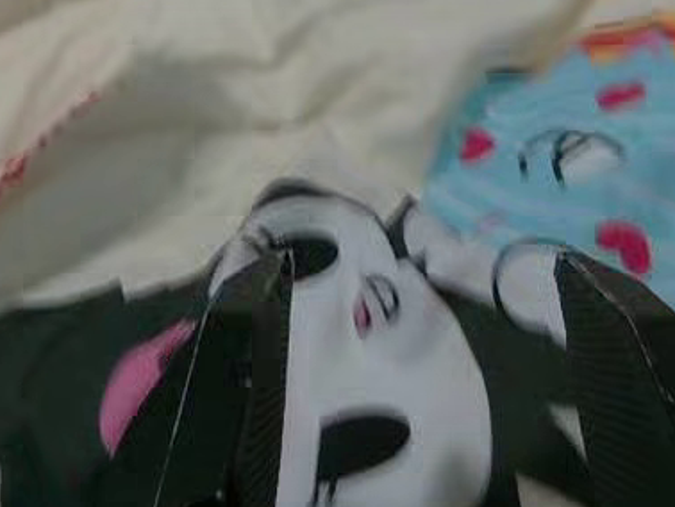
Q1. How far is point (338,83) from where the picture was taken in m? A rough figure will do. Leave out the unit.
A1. 0.27

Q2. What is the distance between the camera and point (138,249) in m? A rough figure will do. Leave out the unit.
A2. 0.24

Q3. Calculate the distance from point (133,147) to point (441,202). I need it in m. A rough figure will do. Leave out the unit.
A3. 0.13

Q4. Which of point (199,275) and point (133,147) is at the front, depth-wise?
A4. point (199,275)

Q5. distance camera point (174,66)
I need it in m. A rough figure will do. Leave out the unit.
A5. 0.31

